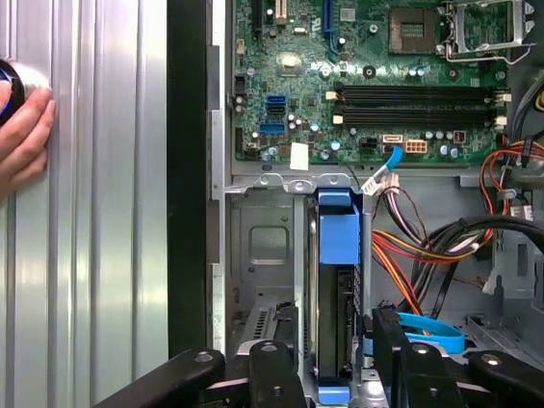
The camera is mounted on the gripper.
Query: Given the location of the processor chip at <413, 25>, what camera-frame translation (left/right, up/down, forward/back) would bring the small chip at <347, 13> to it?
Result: Right 2.3 inches / down 0.4 inches / forward 0.0 inches
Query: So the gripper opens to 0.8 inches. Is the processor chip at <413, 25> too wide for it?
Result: Yep
